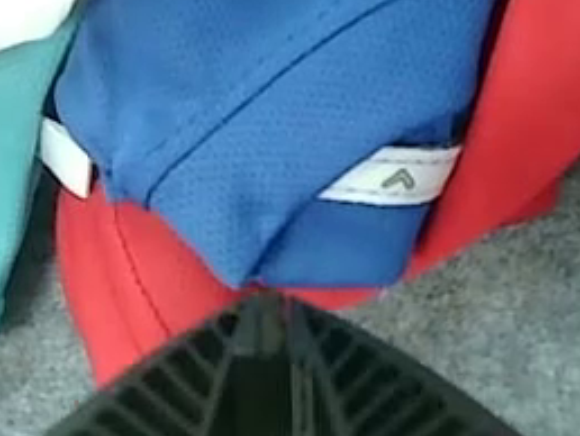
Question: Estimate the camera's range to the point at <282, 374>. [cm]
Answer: The depth is 11.6 cm.

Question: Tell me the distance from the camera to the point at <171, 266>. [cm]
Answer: Maybe 18.3 cm.

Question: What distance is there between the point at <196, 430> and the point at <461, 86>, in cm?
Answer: Around 7.9 cm.

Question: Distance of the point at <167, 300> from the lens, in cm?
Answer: 18.6 cm from the camera.

